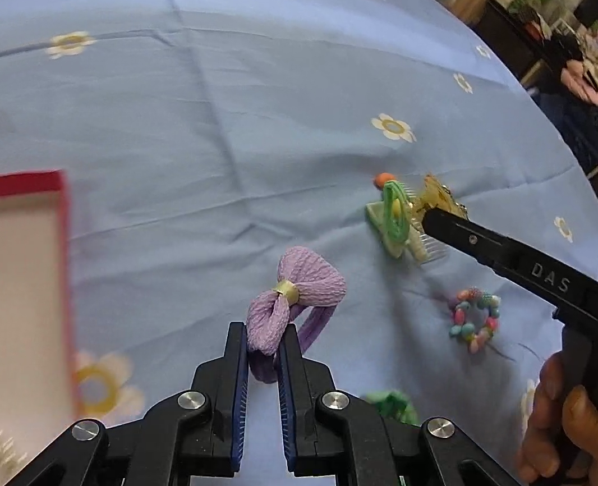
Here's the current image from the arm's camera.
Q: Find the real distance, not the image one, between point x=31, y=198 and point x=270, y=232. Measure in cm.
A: 15.5 cm
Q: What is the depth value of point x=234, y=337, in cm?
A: 10.8 cm
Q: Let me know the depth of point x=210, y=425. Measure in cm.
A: 7.2 cm
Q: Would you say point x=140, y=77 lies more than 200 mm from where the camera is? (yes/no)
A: yes
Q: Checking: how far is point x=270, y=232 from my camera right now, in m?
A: 0.222 m
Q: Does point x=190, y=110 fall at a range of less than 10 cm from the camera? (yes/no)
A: no
